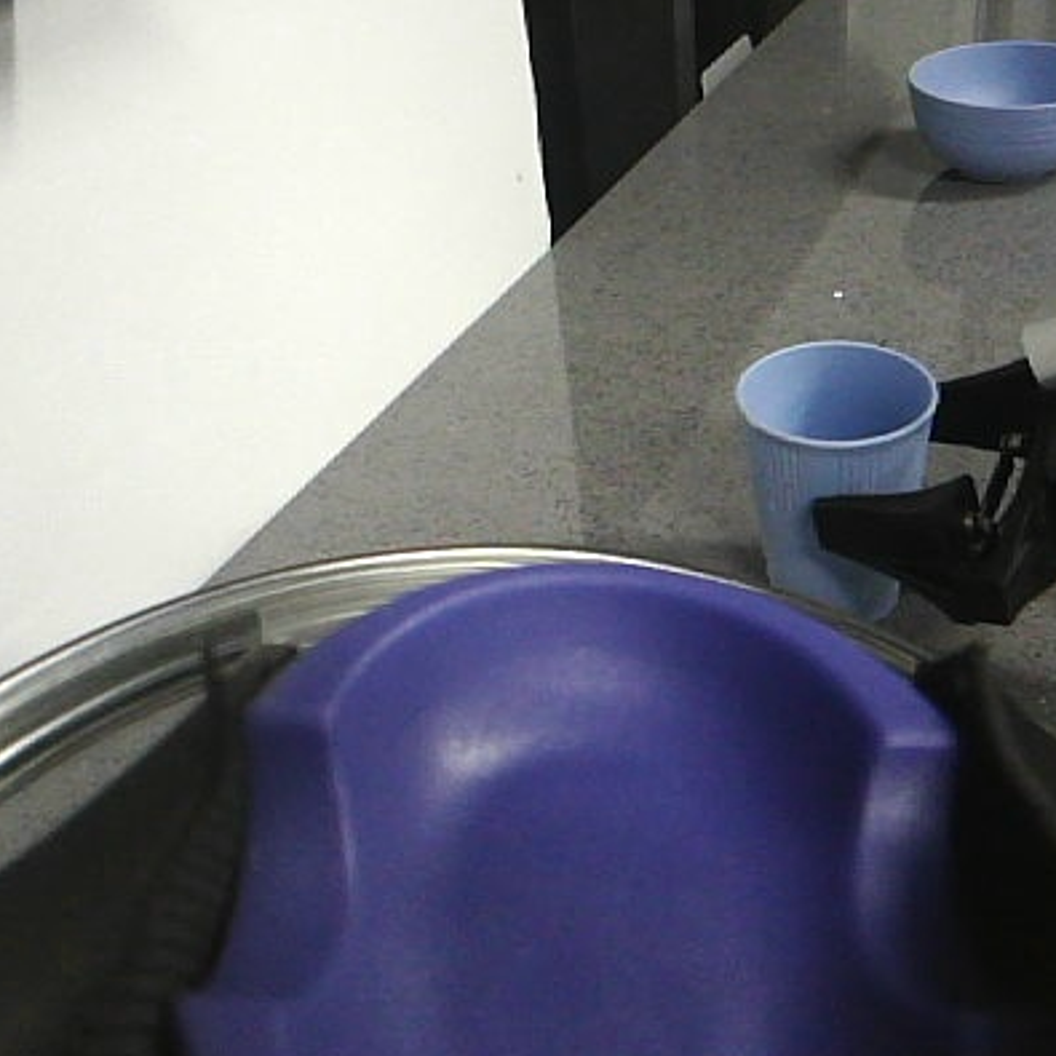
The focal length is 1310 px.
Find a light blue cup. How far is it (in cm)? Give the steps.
Position in the image: (835, 410)
Edge pixels: (753, 461), (908, 488)
Apparent size = √((908 - 753)² + (488 - 461)²) = 157 px
True size ≈ 6.0 cm
Depth = focal length · true size / apparent size = 1310 · 6.0 / 157 = 50.1 cm
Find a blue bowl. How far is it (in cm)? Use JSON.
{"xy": [1006, 110], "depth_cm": 86.8}
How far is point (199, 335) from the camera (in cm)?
60.1
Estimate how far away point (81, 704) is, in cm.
22.7
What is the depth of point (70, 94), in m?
0.518
